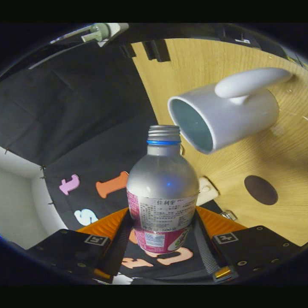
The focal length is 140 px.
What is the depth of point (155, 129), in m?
0.11
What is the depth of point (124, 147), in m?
0.99
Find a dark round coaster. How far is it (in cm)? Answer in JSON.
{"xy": [261, 190], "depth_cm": 20.9}
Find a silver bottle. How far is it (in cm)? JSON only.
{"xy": [162, 188], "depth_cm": 9.8}
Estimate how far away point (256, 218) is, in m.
0.28
